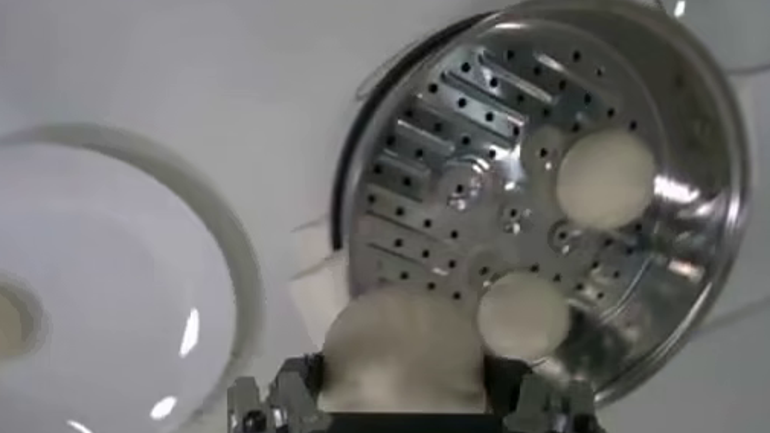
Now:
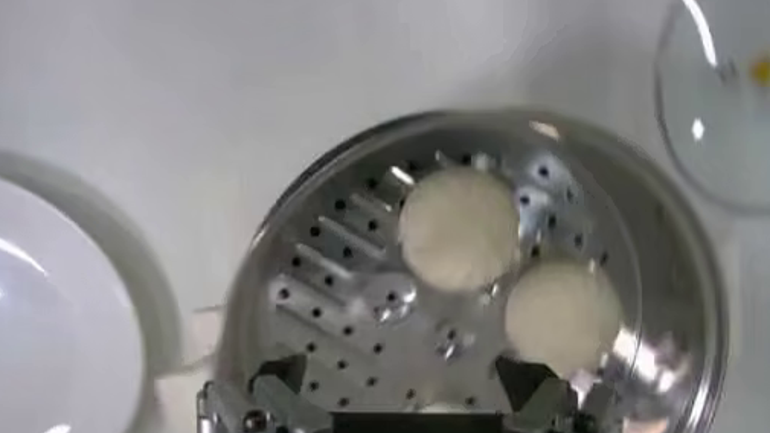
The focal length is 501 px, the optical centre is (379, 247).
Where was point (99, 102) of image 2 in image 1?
[150, 64]
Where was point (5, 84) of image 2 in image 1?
[61, 61]
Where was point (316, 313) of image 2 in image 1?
[399, 212]
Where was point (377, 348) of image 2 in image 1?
[453, 234]
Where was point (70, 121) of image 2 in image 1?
[127, 86]
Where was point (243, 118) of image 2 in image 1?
[282, 58]
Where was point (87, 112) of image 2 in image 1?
[141, 75]
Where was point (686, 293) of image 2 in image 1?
[710, 139]
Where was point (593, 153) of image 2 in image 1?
[626, 27]
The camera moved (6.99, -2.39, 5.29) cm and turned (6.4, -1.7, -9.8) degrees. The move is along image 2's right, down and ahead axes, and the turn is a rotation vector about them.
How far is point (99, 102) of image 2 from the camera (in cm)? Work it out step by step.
Same point in image 1: (150, 64)
Lens distortion: small
Without the rotation = (150, 64) rotated by (-6.4, 1.7, 9.8) degrees = (204, 94)
Parallax in x = 204 - 99 = 105 px
Pixels from centre = 204 - 379 = -175 px
Depth = (focal length * move right - pixels from centre * move ahead) / parallax = (501 * 6.99 - (-175) * 5.29) / 105 = (3501.99 - (-925.75)) / 105 = 4427.74 / 105 = 42.2 cm
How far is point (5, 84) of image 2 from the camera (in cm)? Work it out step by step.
Same point in image 1: (61, 61)
Lens distortion: small
Without the rotation = (61, 61) rotated by (-6.4, 1.7, 9.8) degrees = (123, 78)
Parallax in x = 123 - 5 = 118 px
Pixels from centre = 123 - 379 = -256 px
Depth = (focal length * move right - pixels from centre * move ahead) / parallax = (501 * 6.99 - (-256) * 5.29) / 118 = (3501.99 - (-1354.24)) / 118 = 4856.23 / 118 = 41.2 cm
